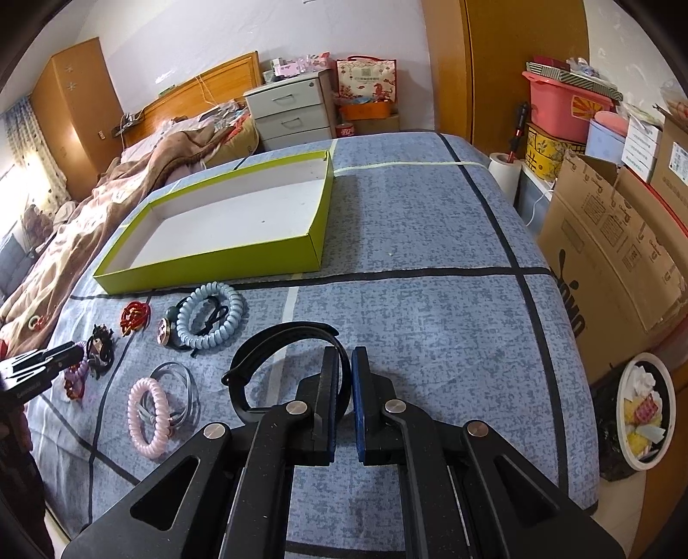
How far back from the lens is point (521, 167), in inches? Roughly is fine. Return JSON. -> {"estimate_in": 30}
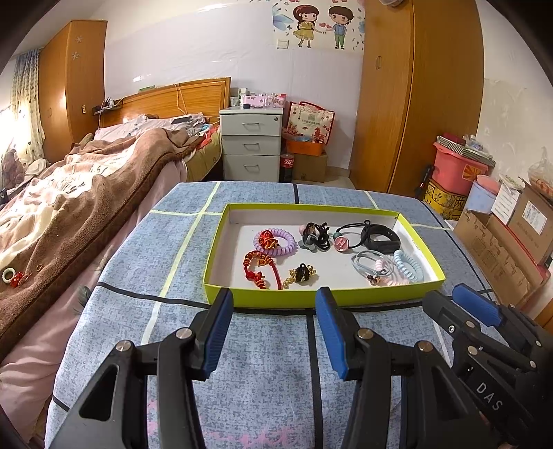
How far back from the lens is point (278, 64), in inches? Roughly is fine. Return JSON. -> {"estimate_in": 49}
